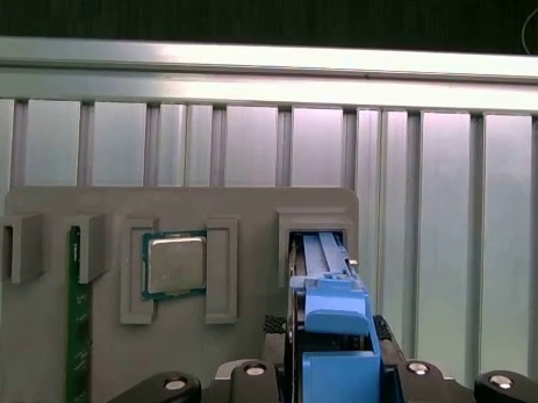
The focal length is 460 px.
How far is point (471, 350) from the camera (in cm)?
28.3
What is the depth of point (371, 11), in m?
1.098
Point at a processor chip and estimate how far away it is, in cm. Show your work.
Position in the image: (174, 257)
Edge pixels: (173, 234), (173, 296)
Size in the image = 296 − 234 = 62 px
Real size ≈ 3.6 cm
Depth = focal length × real size / size in the image = 460 × 3.6 / 62 = 26.7 cm
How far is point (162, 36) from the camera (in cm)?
107.2
